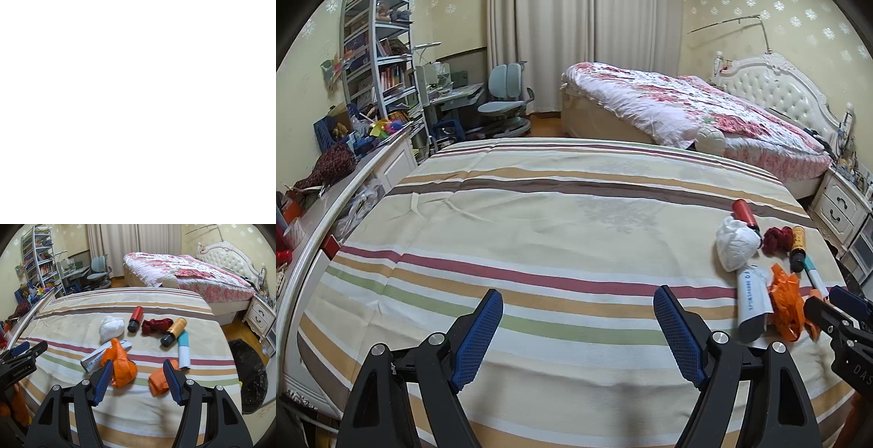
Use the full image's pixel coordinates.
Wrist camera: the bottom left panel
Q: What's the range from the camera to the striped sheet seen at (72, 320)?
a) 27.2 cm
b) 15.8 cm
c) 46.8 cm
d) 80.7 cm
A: a
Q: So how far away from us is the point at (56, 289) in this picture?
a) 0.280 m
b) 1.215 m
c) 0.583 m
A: b
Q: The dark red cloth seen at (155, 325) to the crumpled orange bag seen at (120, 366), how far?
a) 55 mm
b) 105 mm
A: b
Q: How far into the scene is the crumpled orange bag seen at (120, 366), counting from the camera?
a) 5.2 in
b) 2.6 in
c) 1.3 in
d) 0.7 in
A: a
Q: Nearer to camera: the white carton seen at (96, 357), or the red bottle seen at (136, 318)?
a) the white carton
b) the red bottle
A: a
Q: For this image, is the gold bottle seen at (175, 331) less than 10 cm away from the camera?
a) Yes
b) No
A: b
